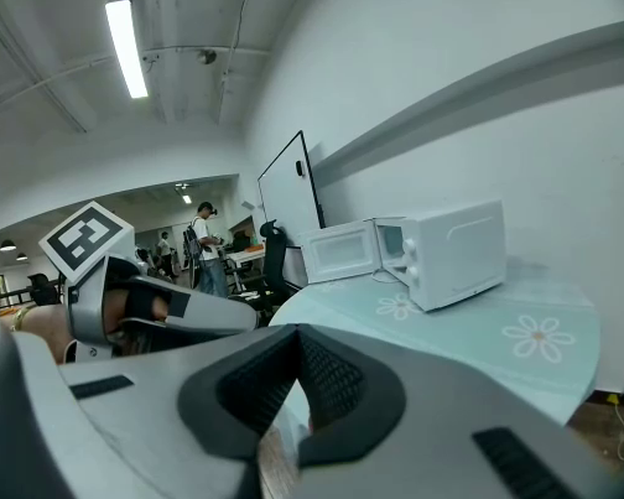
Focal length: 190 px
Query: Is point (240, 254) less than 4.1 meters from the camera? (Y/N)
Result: Y.
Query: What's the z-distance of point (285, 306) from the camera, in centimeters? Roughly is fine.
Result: 73 centimeters.
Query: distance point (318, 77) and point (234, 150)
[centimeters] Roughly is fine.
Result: 236 centimeters.
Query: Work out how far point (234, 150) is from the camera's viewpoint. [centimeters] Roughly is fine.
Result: 289 centimeters.
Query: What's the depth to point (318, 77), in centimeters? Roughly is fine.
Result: 109 centimeters.
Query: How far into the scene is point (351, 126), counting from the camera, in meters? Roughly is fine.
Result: 1.04 meters.
